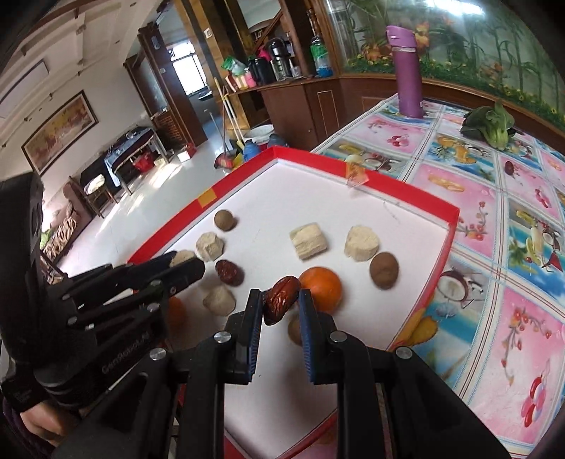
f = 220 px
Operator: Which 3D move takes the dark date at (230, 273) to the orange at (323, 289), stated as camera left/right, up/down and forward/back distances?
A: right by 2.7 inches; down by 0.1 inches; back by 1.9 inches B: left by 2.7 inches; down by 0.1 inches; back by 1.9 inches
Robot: A
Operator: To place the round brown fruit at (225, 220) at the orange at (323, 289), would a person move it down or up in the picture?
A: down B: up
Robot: A
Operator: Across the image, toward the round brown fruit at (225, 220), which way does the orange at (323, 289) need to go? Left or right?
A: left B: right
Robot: A
